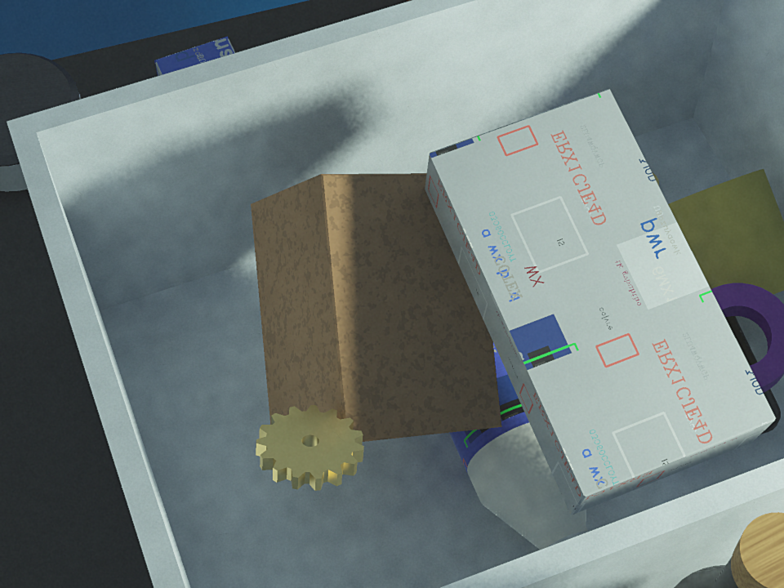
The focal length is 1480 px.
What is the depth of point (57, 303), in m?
0.848
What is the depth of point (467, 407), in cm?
70.5
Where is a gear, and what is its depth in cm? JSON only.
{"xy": [309, 447], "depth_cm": 65.2}
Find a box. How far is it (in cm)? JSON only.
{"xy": [370, 309], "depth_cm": 68.6}
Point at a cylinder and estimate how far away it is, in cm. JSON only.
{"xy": [735, 232], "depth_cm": 76.9}
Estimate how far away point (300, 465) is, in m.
0.643
